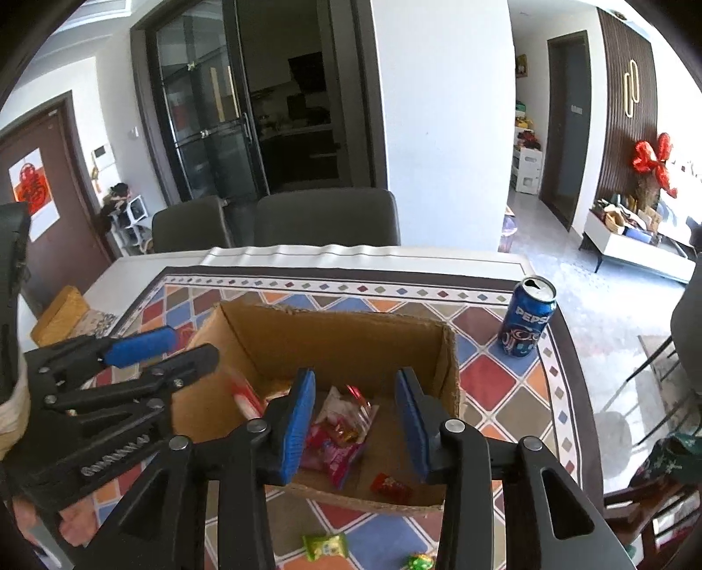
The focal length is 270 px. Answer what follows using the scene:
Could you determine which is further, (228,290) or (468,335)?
(228,290)

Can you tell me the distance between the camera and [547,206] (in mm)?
2382

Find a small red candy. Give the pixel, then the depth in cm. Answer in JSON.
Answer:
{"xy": [391, 486], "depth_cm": 22.3}

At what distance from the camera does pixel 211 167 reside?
4.586ft

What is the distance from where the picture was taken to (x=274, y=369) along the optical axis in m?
0.316

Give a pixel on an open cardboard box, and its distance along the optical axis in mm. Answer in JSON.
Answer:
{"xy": [334, 333], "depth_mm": 243}

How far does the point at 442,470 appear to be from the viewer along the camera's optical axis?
6.3cm

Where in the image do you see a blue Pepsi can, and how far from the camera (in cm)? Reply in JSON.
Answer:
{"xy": [529, 320], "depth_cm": 28.1}

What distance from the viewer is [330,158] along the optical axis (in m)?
2.880

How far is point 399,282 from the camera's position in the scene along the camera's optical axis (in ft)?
1.585

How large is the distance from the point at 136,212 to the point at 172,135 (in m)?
0.661

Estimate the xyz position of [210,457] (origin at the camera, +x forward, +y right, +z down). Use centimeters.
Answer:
(6.5, -4.4, 4.8)

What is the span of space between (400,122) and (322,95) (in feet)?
7.860

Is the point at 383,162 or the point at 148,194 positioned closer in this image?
the point at 383,162

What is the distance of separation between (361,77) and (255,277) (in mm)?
1052

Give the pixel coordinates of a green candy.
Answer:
[325,546]

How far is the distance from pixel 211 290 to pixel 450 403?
0.531 metres

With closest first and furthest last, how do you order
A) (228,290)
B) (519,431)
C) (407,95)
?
1. (519,431)
2. (228,290)
3. (407,95)

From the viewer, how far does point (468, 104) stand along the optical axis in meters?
0.834

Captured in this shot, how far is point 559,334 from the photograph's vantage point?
0.344 m

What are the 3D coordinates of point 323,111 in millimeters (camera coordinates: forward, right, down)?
(2663, -384, -2308)

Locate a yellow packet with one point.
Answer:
(59,316)
